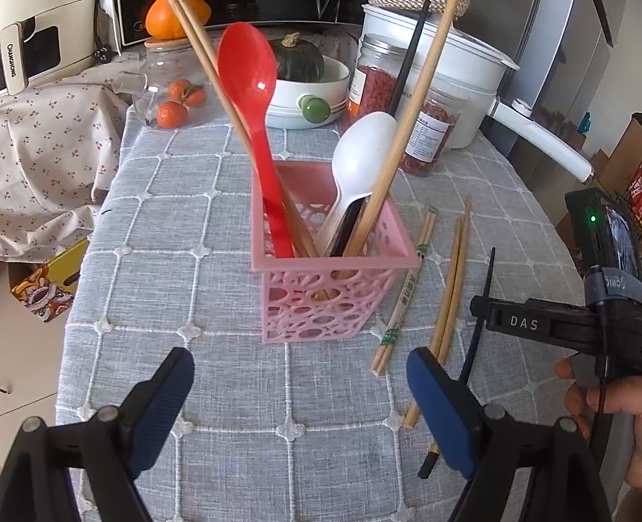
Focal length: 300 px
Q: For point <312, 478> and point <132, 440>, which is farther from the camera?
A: point <312, 478>
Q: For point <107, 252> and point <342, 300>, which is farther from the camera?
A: point <107, 252>
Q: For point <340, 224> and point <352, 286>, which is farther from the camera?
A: point <340, 224>
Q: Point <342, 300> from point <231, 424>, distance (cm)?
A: about 10.6 cm
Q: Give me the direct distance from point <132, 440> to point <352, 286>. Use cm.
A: about 12.0 cm
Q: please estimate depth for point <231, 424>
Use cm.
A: about 16.3 cm
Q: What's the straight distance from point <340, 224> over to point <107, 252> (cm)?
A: about 20.4 cm
